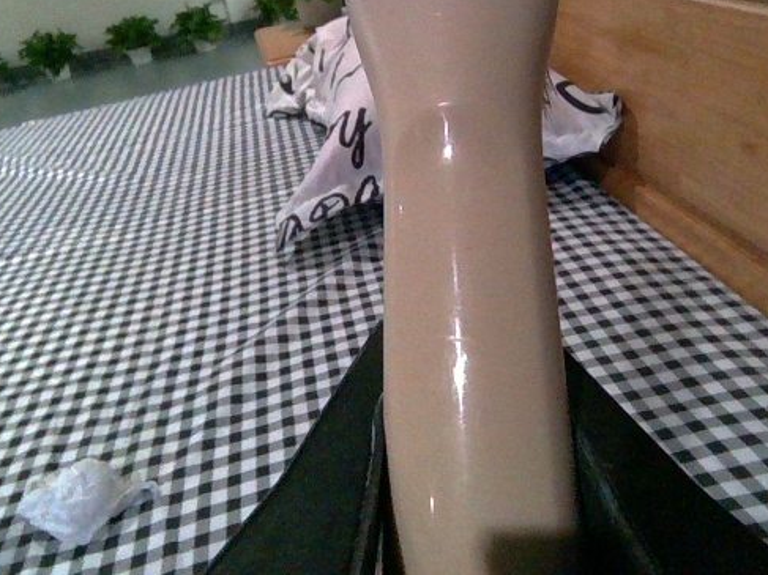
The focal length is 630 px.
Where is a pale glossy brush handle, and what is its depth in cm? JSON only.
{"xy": [453, 134], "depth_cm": 8.8}
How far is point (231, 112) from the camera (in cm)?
126.5
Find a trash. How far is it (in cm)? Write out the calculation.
Location: (79, 501)
Edge pixels: (69, 466), (105, 531)
Size in pixels = √((105 - 69)² + (531 - 466)²) = 74 px
True size ≈ 5.3 cm
Distance from the camera = focal length · true size / size in pixels = 630 · 5.3 / 74 = 45.1 cm
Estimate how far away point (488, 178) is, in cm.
8.4
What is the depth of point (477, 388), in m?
0.073
